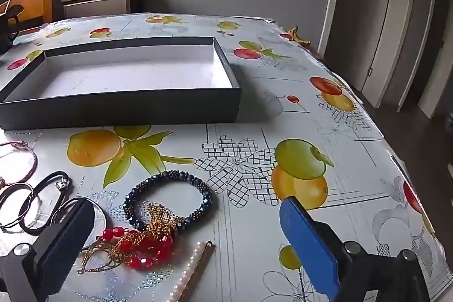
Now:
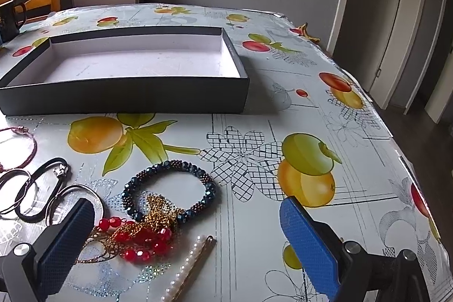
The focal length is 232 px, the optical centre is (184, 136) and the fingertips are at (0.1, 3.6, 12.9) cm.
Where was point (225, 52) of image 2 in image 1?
[216, 61]
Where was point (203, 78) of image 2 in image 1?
[196, 89]
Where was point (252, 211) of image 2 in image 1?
[248, 216]
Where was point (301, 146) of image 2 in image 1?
[293, 151]
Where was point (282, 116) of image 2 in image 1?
[274, 122]
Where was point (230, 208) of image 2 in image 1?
[227, 214]
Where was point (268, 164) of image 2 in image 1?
[262, 170]
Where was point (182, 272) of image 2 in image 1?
[184, 276]
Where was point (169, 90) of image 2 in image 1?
[163, 103]
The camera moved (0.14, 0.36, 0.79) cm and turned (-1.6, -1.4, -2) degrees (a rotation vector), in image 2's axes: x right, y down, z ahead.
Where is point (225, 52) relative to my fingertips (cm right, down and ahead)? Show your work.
Same point in image 1: (216, 61)
Lens distortion: small
Corrected for the turn = (216, 61) rotated by (1.6, 1.4, 2) degrees = (225, 55)
Parallax in y = 55 - 52 = 3 px, too small to triangulate
Estimated depth: about 30.8 cm
Right of the camera: about 5.7 cm
Down from the camera: about -12.0 cm
Offset = (right, down, depth) - fingertips = (5.7, -12.0, 30.8) - (0.1, 3.6, 12.9) = (5.6, -15.6, 17.9) cm
Between the fingers? no
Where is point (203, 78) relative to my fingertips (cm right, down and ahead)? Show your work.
Same point in image 1: (196, 89)
Lens distortion: small
Corrected for the turn = (196, 89) rotated by (1.6, 1.4, 2) degrees = (204, 83)
Parallax in y = 83 - 78 = 5 px, too small to triangulate
Estimated depth: about 20.3 cm
Right of the camera: about 1.6 cm
Down from the camera: about -5.3 cm
Offset = (right, down, depth) - fingertips = (1.6, -5.3, 20.3) - (0.1, 3.6, 12.9) = (1.5, -8.9, 7.4) cm
Between the fingers? no
